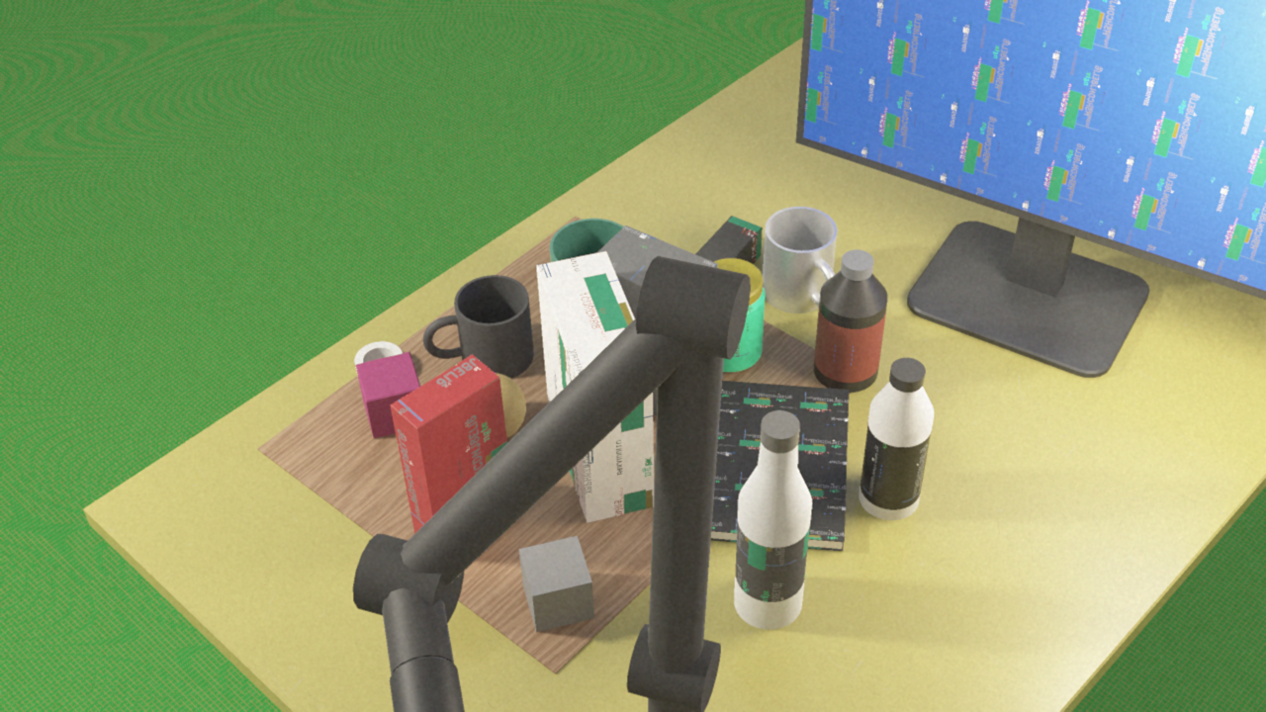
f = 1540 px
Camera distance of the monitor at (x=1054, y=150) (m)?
1.50 m.
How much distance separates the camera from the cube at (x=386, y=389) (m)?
1.48 m.
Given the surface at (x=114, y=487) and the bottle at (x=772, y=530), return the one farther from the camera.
The surface at (x=114, y=487).
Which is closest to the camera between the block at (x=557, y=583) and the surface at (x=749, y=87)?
The block at (x=557, y=583).
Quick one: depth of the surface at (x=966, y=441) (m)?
1.49 m.
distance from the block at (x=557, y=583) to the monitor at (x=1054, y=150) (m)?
0.64 m.
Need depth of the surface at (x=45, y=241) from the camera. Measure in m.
3.15 m.
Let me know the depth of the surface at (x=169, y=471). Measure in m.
1.49 m.
